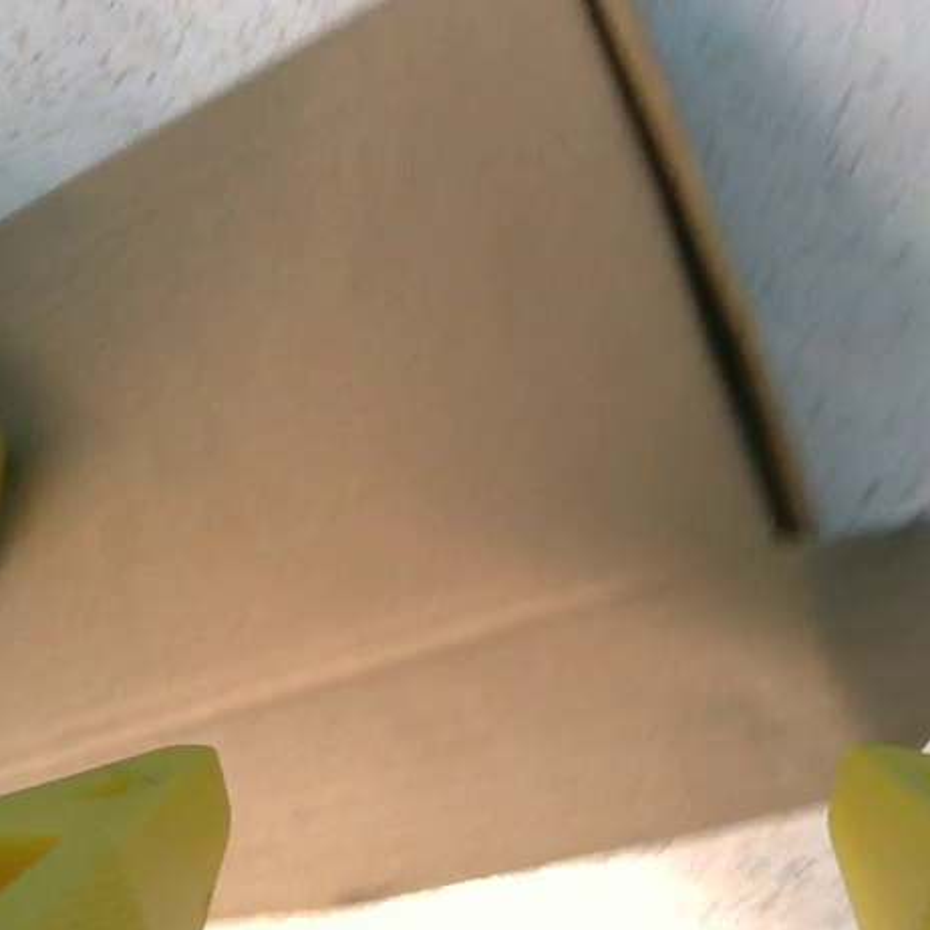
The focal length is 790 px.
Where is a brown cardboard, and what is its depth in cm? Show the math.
Location: (389, 504)
Edge pixels: (284, 61), (453, 881)
Span in the image = sqrt((453 - 284)^2 + (881 - 61)^2) = 837 px
Real span: about 20.4 cm
Distance = focal length * real span / span in the image = 790 * 20.4 / 837 = 19.3 cm
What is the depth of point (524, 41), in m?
0.177
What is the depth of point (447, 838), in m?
0.176
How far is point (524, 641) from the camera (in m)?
0.164
